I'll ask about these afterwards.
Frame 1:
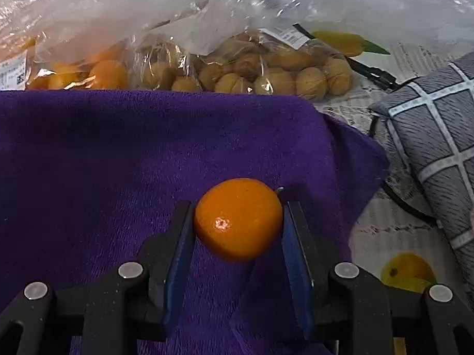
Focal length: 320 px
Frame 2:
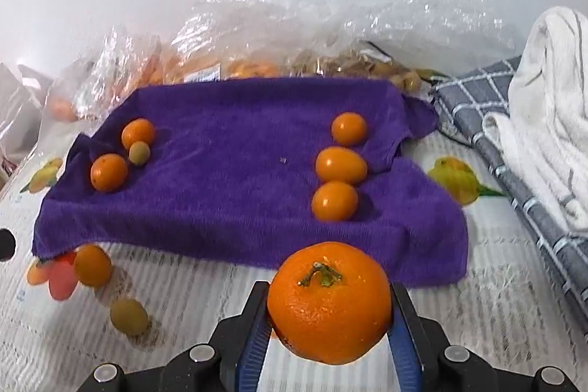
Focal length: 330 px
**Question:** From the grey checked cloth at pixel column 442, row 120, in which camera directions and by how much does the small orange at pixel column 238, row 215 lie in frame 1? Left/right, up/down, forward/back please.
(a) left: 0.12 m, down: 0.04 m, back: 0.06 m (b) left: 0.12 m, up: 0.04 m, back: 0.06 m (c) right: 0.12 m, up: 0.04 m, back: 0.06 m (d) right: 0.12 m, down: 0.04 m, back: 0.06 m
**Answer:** a

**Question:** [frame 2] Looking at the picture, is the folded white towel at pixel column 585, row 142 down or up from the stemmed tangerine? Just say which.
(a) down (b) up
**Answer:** b

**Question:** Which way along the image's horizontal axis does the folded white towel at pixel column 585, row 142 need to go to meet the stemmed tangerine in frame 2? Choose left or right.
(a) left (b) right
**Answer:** a

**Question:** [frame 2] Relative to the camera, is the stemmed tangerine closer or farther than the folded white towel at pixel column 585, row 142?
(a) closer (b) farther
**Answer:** a

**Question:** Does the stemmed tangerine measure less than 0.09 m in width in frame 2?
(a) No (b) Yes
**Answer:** b

